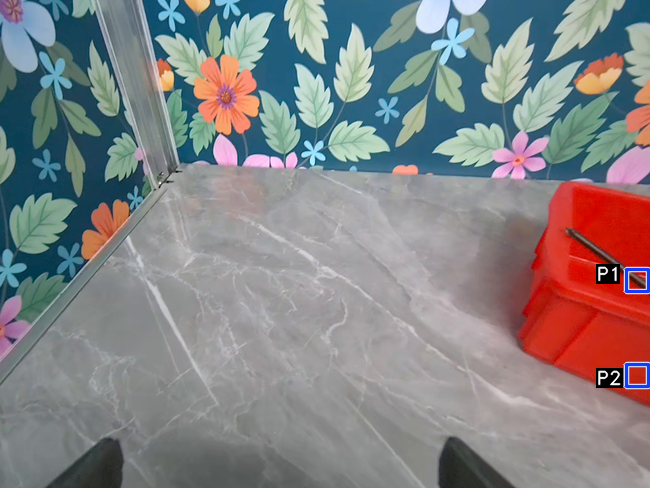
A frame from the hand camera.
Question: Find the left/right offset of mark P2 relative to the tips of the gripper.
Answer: right by 194 mm

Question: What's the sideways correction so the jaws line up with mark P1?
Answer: right by 211 mm

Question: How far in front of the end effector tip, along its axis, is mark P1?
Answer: 107 mm

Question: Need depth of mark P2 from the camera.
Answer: 177 mm

